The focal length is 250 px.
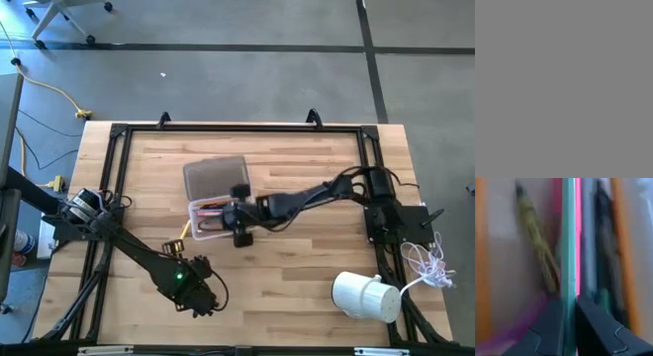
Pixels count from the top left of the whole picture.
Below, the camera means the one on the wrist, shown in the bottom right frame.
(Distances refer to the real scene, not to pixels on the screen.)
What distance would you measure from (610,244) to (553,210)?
0.042m

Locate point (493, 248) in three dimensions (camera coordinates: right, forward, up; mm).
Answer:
(-40, 134, 11)

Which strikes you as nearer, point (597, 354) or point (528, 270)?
point (597, 354)

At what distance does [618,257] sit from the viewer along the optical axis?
0.154 m

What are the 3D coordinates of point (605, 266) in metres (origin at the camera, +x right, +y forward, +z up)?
(0.024, 0.147, 0.000)

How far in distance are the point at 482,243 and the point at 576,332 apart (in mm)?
74

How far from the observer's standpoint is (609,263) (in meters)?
0.149

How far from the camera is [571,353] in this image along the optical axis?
0.090 meters

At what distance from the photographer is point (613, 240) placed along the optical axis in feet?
0.509

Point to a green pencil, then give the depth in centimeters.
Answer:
[569, 218], 11.4 centimeters

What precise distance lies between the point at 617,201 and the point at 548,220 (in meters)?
0.048

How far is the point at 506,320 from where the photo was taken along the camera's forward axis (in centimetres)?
12.7

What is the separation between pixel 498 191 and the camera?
145 mm

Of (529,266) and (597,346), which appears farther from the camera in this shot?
(529,266)

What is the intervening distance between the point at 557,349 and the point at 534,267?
0.274 ft

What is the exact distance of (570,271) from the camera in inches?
4.08

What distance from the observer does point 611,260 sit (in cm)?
15.1

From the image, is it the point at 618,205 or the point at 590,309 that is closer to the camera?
the point at 590,309
